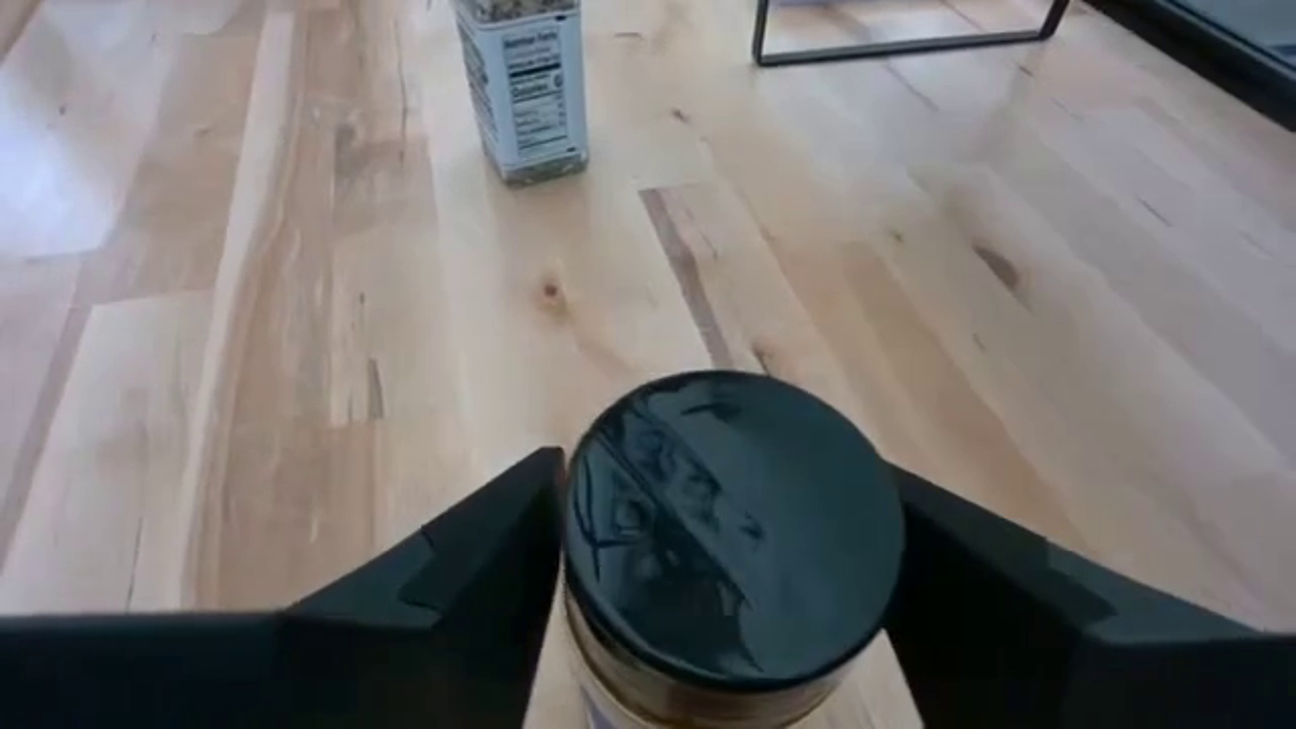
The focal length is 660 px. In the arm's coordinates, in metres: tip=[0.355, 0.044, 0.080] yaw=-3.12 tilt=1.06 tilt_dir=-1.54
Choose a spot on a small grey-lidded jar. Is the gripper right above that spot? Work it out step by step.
Small grey-lidded jar: pixel (519, 33)
Spot straight below the gripper: (714, 481)
Offset right in the image: about -0.062 m
Offset up in the image: about 0.203 m
Image right, in the arm's axes = (cos(yaw), sin(yaw)) = (cos(-3.12), sin(-3.12)) = (-1.000, -0.022)
Image up, in the arm's axes = (-sin(yaw), cos(yaw)) = (0.022, -1.000)
Move = offset right * image right + offset up * image up = -0.062 * (-1.000, -0.022) + 0.203 * (0.022, -1.000) = (0.066, -0.202) m
Goal = tip + move = (0.355, 0.044) + (0.066, -0.202) = (0.421, -0.158) m
Distance to move = sqrt(0.066^2 + (-0.202)^2) = 0.213 m
Lined up (within 0.02 m)? 0.213 >= 0.02, so no
